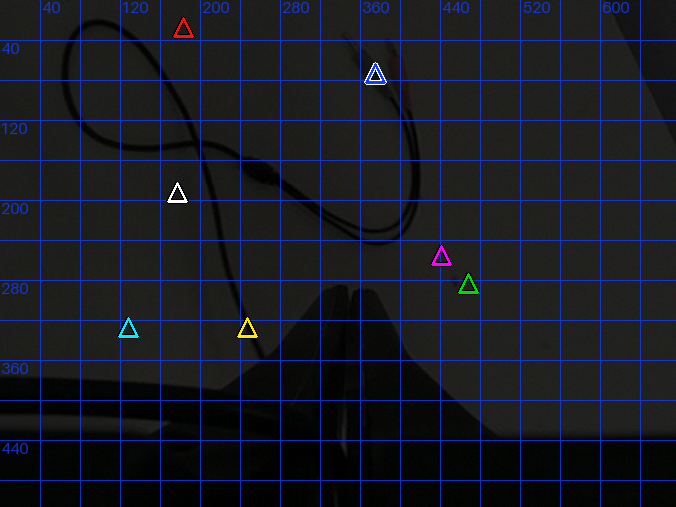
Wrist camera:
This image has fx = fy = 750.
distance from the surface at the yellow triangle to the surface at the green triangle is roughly 13.8 cm
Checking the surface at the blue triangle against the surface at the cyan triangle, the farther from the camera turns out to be the surface at the blue triangle.
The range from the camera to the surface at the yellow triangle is 40.1 cm.
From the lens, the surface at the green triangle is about 45.2 cm away.
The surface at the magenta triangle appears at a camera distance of 44.9 cm.
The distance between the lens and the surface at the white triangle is 39.9 cm.
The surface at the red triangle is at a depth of 41.4 cm.
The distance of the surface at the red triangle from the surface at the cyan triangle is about 16.7 cm.
